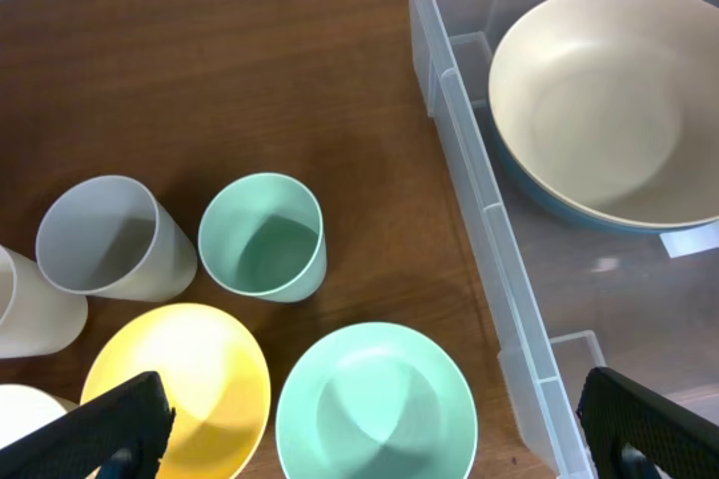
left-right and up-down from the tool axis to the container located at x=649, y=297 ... Right 201mm and down 106mm.
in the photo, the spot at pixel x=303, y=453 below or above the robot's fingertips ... Below.
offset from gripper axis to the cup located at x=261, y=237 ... Left 89mm and down 71mm.
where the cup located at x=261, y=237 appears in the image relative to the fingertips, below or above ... Above.
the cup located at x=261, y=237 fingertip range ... 253mm.
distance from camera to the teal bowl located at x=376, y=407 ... 302mm.
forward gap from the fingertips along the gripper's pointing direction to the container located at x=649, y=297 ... 199mm.
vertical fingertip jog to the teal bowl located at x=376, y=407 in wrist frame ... Down 166mm.
